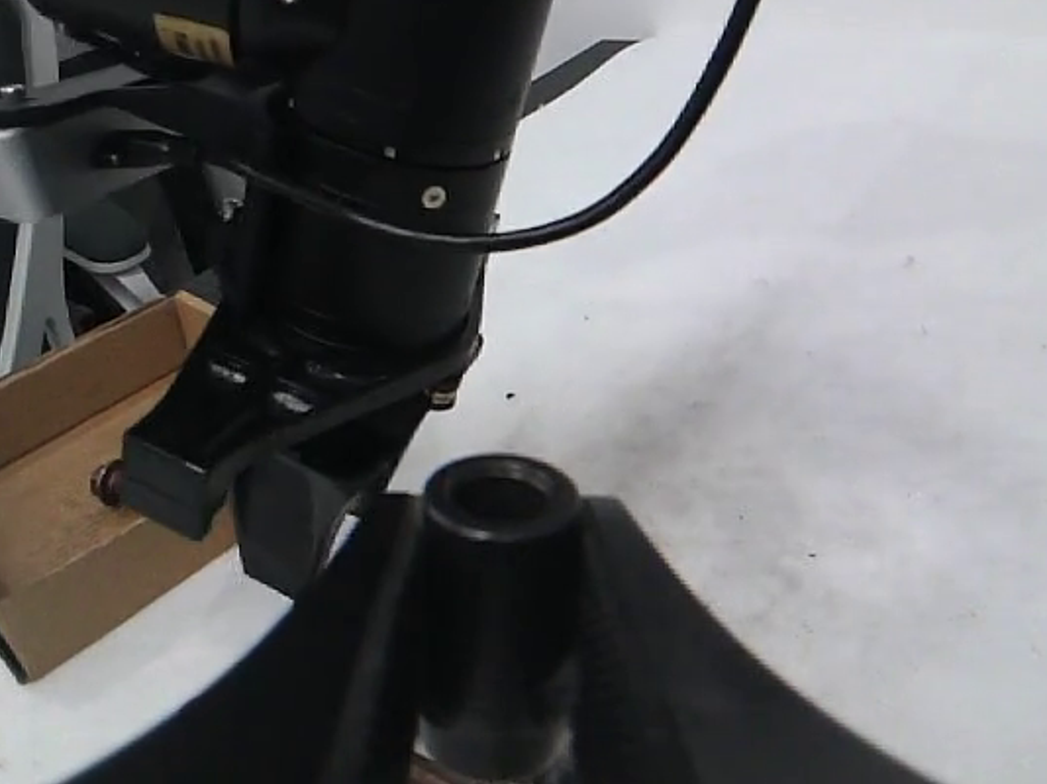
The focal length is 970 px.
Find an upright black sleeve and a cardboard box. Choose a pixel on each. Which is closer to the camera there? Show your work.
Upright black sleeve: at (502, 612), depth ≈ 10.3 cm
Cardboard box: at (32, 485), depth ≈ 45.8 cm
Depths: 10.3 < 45.8
Answer: upright black sleeve
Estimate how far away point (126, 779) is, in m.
0.061
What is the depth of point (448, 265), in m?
0.241
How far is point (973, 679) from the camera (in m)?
0.279
